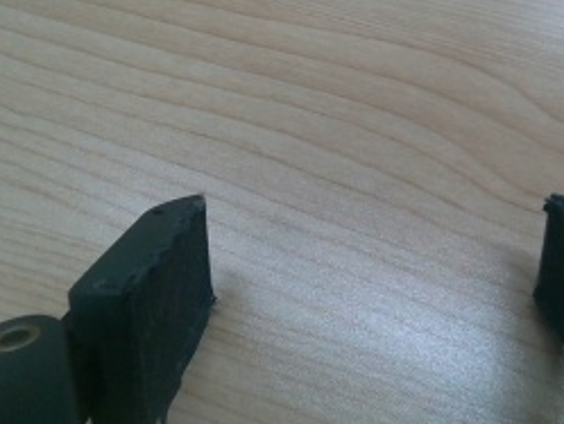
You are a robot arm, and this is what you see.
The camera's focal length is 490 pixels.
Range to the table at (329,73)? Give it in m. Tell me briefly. The camera is separated from the table at (329,73) by 0.137m.
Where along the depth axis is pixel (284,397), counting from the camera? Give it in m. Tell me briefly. Seen from the camera, pixel (284,397) lies at a depth of 0.098m.
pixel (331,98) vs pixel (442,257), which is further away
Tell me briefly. As for pixel (331,98) and pixel (442,257), the farther away is pixel (331,98).
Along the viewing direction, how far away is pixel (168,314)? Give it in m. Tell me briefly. From the lens, pixel (168,314) is about 0.077m away.
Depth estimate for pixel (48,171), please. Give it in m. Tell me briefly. From the lens, pixel (48,171) is about 0.132m away.
